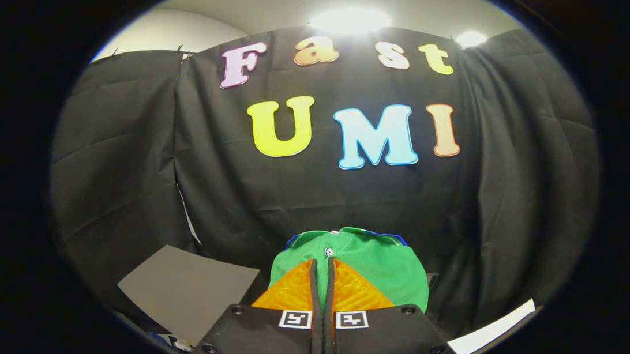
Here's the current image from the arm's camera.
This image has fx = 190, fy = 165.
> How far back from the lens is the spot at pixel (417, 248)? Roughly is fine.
87 centimetres
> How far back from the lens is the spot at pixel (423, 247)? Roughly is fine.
87 centimetres
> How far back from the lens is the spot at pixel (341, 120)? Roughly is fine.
81 centimetres
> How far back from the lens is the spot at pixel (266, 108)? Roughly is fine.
84 centimetres
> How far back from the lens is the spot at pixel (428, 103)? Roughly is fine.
73 centimetres
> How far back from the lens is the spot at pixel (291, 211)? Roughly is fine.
90 centimetres
